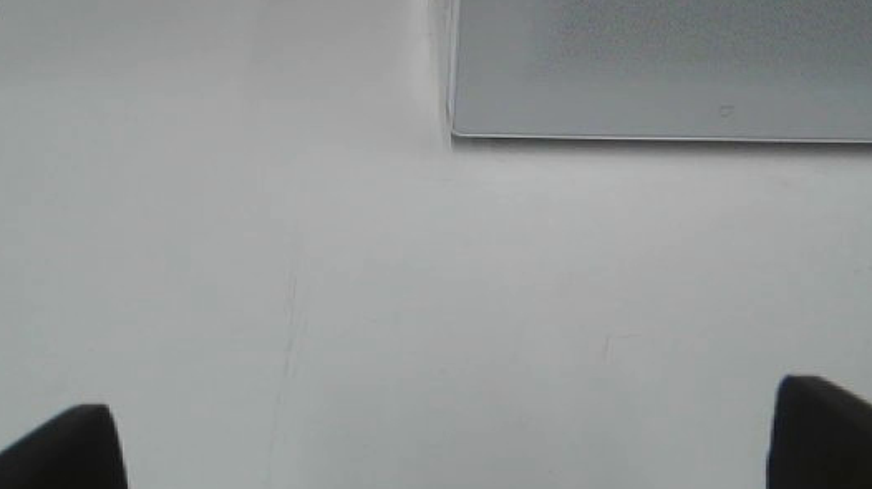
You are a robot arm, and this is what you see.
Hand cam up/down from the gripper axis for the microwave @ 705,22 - up
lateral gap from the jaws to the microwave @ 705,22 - 14.9 centimeters right
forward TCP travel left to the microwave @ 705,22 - 37.9 centimeters
